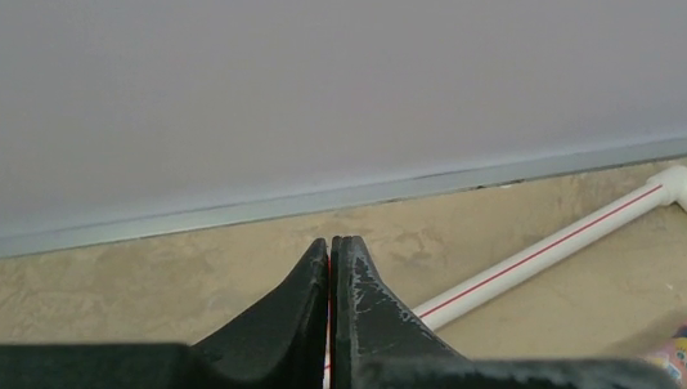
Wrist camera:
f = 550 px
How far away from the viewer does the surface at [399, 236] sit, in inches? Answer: Roughly 22.0 in.
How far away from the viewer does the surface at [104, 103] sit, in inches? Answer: Roughly 17.7 in.
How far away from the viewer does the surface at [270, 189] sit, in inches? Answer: Roughly 22.8 in.
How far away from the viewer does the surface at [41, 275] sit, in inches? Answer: Roughly 21.3 in.
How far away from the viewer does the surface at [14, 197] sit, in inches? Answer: Roughly 20.8 in.
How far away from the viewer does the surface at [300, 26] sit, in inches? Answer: Roughly 16.4 in.
